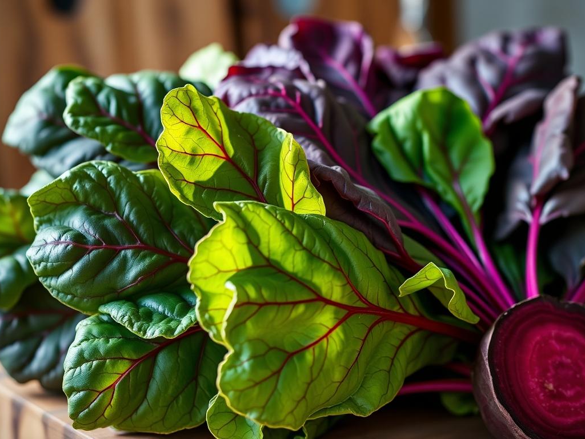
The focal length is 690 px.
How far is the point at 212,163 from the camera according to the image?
42 cm

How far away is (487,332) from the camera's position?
0.45 m

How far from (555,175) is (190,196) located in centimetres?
31

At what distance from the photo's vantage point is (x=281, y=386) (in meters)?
0.35

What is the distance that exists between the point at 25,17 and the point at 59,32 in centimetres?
8

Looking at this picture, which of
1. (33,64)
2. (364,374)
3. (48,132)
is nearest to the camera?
(364,374)

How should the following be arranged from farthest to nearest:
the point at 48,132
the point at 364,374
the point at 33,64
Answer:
the point at 33,64
the point at 48,132
the point at 364,374

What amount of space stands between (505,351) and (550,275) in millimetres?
189

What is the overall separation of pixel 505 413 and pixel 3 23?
1.45m

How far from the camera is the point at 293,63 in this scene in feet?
2.11

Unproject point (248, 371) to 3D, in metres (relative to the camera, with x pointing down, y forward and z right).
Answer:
(0.07, 0.34, -0.02)

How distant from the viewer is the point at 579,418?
44 cm

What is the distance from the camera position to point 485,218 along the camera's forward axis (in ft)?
2.09

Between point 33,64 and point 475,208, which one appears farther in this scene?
point 33,64

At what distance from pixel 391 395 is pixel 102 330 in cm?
19

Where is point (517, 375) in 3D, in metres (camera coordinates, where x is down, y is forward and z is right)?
(0.10, 0.44, 0.15)

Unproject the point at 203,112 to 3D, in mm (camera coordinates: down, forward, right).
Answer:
(-63, 407, -52)

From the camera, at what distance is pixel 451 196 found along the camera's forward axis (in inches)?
22.8

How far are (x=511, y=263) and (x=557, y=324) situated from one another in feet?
0.41

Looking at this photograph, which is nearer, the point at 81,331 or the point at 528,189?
the point at 81,331

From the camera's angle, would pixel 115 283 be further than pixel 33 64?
No

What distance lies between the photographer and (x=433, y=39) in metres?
2.29

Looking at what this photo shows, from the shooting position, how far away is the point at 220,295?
35 cm
